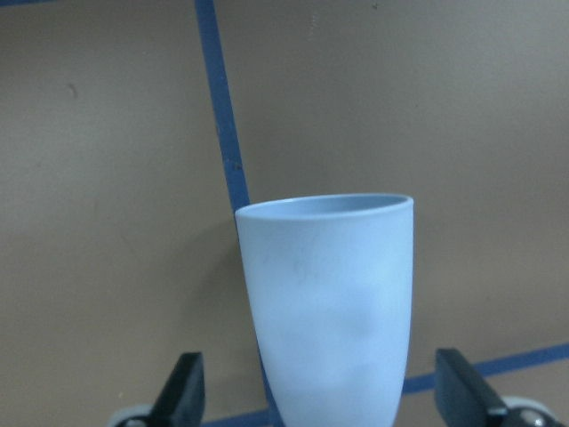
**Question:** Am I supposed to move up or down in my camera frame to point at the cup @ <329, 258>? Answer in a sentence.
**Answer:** The gripper, to aim squarely at the cup @ <329, 258>, must move in the image up.

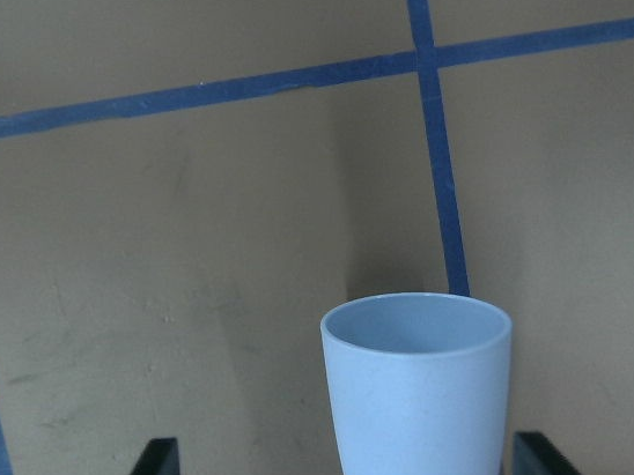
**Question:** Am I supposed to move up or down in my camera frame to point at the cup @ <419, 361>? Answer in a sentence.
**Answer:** The gripper, to aim squarely at the cup @ <419, 361>, must move in the image up.

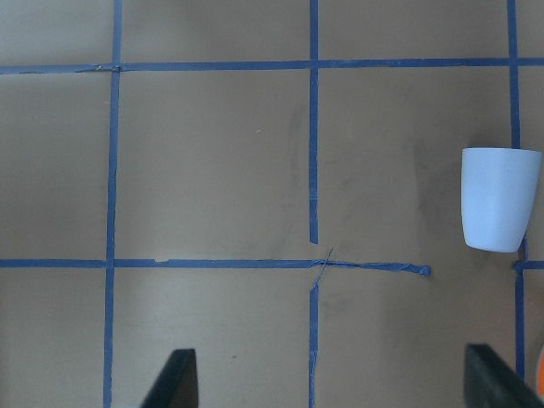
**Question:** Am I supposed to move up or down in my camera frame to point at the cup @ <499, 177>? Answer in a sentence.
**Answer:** The gripper, to aim squarely at the cup @ <499, 177>, must move in the image up.

